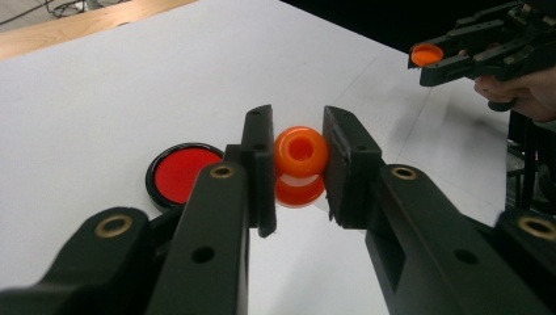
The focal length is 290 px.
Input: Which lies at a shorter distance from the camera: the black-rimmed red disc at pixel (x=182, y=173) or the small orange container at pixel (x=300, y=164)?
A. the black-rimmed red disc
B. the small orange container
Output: B. the small orange container
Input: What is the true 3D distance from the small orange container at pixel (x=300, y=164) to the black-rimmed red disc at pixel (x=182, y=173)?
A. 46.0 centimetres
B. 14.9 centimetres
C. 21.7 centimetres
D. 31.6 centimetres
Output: B. 14.9 centimetres
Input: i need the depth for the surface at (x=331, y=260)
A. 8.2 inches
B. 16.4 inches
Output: A. 8.2 inches
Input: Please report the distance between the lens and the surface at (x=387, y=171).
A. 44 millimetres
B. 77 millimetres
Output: B. 77 millimetres
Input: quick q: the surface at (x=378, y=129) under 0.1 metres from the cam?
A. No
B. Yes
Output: A. No
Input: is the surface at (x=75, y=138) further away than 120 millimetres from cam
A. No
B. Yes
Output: B. Yes
